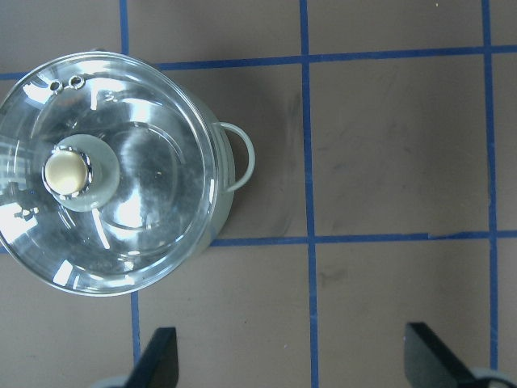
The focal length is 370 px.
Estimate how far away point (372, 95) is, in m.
0.485
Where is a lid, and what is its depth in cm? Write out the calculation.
Location: (108, 170)
Edges: (108, 52), (108, 293)
Apparent span = 293 − 52 = 241 px
Real span ≈ 23.7 cm
Depth = focal length × real span / apparent span = 370 × 23.7 / 241 = 36.4 cm
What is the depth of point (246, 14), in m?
0.489
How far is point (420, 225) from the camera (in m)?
0.488
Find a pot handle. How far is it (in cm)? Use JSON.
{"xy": [229, 127], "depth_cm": 37.5}
